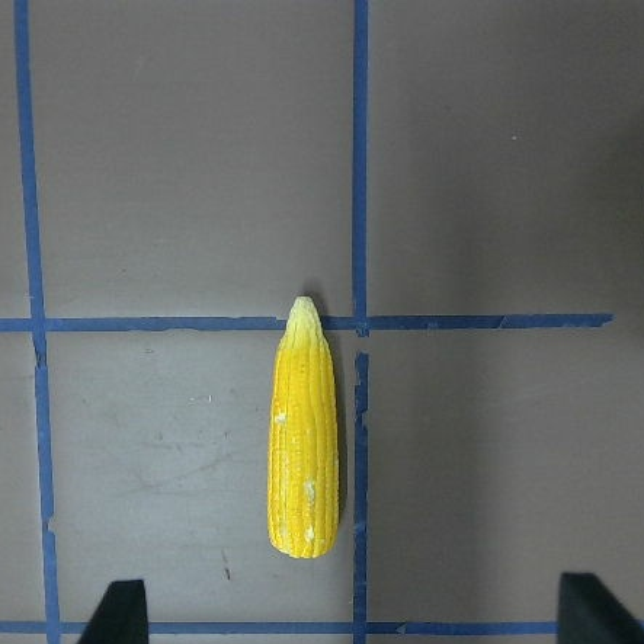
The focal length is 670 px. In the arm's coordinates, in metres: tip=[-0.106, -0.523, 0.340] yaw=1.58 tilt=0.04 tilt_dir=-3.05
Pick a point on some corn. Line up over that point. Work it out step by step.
Corn: pixel (301, 435)
Where the gripper would land: (318, 402)
Gap right in the image ~ -0.011 m
Gap up in the image ~ -0.021 m
Image right, in the arm's axes = (cos(yaw), sin(yaw)) = (cos(1.58), sin(1.58)) = (-0.009, 1.000)
Image up, in the arm's axes = (-sin(yaw), cos(yaw)) = (-1.000, -0.009)
Move = gap right * image right + gap up * image up = -0.011 * (-0.009, 1.000) + (-0.021) * (-1.000, -0.009) = (0.021, -0.011) m
Goal = tip + move = (-0.106, -0.523) + (0.021, -0.011) = (-0.085, -0.534) m
Distance to move = sqrt(0.021**2 + (-0.011)**2) = 0.024 m
Lined up to begin with (within 0.02 m)? 0.024 >= 0.02, so no
